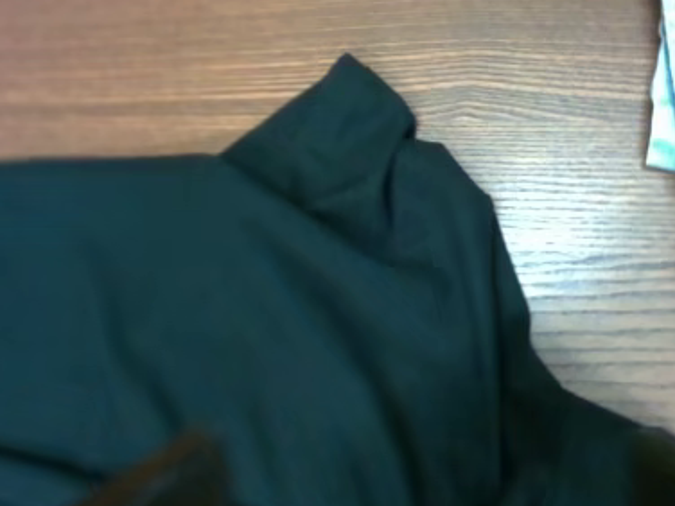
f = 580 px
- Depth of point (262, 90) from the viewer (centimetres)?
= 39.5
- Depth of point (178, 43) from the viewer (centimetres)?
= 41.9
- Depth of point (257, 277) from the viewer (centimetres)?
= 37.4
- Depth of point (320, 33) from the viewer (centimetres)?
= 38.6
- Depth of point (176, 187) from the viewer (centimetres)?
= 39.5
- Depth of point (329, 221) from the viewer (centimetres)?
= 36.8
